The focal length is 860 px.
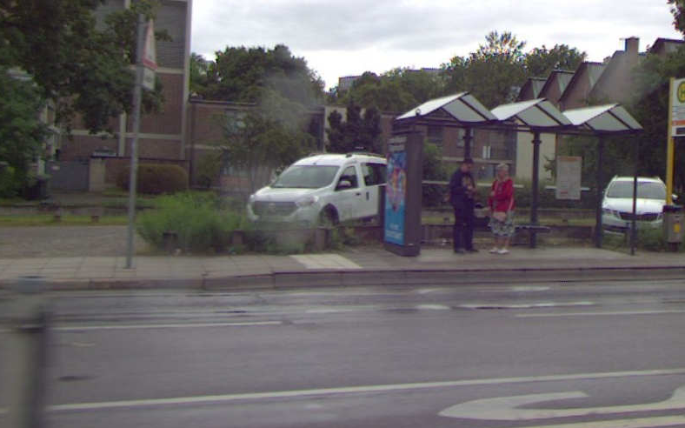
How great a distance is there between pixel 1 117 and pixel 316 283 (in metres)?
21.6

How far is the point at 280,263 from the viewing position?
13.4 meters

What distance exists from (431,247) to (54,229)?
29.4 feet

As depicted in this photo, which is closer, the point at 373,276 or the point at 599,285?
the point at 599,285

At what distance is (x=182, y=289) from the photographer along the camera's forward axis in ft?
40.0

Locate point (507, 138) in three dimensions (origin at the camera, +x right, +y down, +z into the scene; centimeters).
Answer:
(1467, -641, 7468)

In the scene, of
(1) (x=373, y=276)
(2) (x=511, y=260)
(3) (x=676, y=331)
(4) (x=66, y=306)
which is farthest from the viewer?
(2) (x=511, y=260)

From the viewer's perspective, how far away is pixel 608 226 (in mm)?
18183

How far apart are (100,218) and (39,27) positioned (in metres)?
18.3

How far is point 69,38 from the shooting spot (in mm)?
37998

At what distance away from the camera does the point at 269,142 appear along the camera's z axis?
134 feet

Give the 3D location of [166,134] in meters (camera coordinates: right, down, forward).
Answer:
(-14.84, -6.58, 74.42)

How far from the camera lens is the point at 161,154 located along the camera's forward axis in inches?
2934

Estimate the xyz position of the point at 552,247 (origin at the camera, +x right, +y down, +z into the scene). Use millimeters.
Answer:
(4030, 612, 16123)

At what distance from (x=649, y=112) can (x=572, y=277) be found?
2908 centimetres

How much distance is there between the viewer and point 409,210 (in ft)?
49.7

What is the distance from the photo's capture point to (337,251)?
1495 cm

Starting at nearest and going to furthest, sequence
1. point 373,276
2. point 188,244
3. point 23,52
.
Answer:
1. point 373,276
2. point 188,244
3. point 23,52

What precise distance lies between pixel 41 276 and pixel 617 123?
1072cm

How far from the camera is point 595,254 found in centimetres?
1506

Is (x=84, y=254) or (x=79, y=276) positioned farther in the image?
(x=84, y=254)

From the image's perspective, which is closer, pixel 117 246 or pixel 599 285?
pixel 599 285

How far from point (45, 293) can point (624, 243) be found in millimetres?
10964
